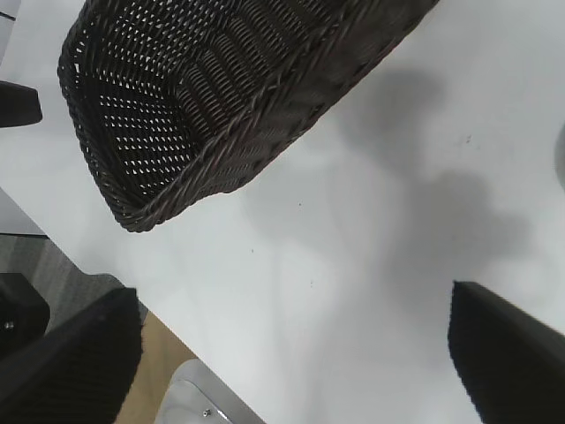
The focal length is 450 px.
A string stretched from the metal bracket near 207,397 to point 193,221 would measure 0.139 metres.
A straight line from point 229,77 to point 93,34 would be 0.105 metres long.
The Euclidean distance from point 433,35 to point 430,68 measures 0.023 metres.
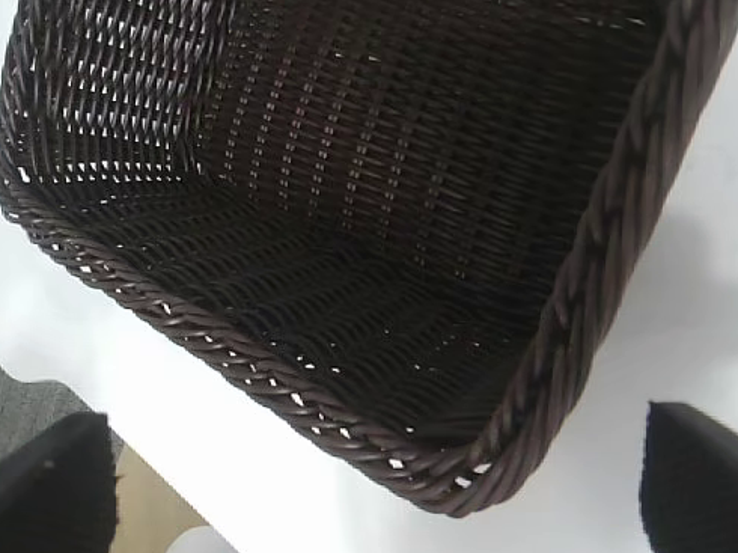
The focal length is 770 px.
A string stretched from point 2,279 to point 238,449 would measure 0.193 metres.
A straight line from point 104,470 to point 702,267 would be 0.226 metres long.
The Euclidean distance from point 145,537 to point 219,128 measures 0.208 metres.
